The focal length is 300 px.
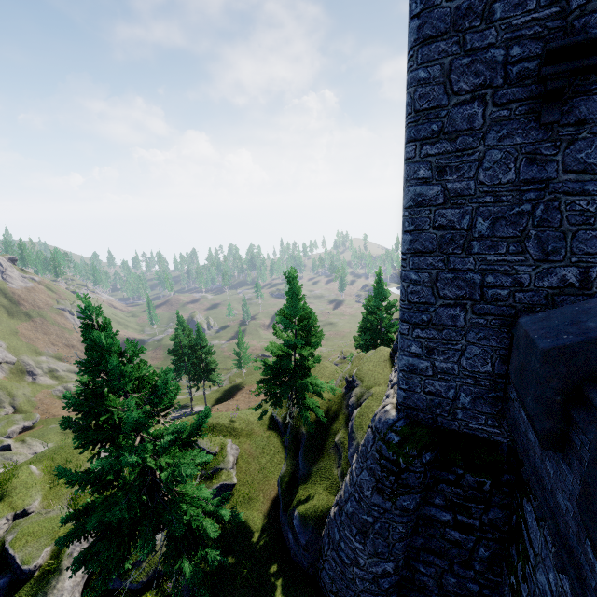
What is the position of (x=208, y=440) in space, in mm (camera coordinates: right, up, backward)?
(-5767, -9114, -19125)

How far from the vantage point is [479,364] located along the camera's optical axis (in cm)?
831

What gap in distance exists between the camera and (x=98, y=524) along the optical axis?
7.84m

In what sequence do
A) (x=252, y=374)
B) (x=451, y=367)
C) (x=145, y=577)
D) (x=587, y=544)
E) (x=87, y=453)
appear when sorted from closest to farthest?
1. (x=587, y=544)
2. (x=451, y=367)
3. (x=145, y=577)
4. (x=87, y=453)
5. (x=252, y=374)

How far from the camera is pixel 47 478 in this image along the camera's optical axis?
17.2 meters

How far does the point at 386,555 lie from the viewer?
977cm

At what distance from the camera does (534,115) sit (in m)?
6.49

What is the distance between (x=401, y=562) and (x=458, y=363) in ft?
23.3

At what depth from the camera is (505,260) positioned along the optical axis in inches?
292

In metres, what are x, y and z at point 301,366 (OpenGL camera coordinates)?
(0.18, -3.83, -16.91)

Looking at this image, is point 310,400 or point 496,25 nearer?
point 496,25

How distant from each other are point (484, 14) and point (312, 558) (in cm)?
1829

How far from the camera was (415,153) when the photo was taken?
770cm

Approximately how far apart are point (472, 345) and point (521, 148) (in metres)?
4.93

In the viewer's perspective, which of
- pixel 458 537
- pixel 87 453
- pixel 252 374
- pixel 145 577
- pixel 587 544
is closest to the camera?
pixel 587 544

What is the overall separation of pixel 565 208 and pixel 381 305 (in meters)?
25.4

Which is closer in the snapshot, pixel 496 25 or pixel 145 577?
pixel 496 25

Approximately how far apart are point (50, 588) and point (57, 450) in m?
10.7

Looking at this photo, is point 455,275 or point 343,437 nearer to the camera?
point 455,275

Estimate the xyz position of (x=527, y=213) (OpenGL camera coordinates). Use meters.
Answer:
(5.35, 1.99, -6.98)

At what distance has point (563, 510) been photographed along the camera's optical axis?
15.3ft

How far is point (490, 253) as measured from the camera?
24.7 feet

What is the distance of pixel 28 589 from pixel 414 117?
20516 mm
